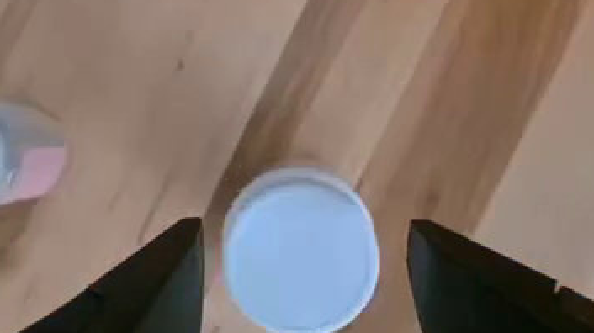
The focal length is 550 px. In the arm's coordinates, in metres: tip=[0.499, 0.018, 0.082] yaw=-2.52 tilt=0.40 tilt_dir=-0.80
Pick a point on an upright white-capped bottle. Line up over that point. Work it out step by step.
Upright white-capped bottle: at (300, 251)
Spot straight below the gripper: (310, 230)
Gap right in the picture ≈ -0.002 m
Gap up in the picture ≈ -0.005 m
Picture right, in the arm's axes = (cos(yaw), sin(yaw)) = (cos(-2.52), sin(-2.52)) = (-0.813, -0.582)
Picture up, in the arm's axes = (-sin(yaw), cos(yaw)) = (0.582, -0.813)
Move = gap right × picture right + gap up × picture up = -0.002 × (-0.813, -0.582) + (-0.005) × (0.582, -0.813) = (-0.001, 0.005) m
Target = tip + move = (0.499, 0.018) + (-0.001, 0.005) = (0.498, 0.023) m
Length of the move = √((-0.001)² + 0.005²) = 0.005 m
Lined up before the move (within 0.02 m)? 0.005 < 0.02, so yes
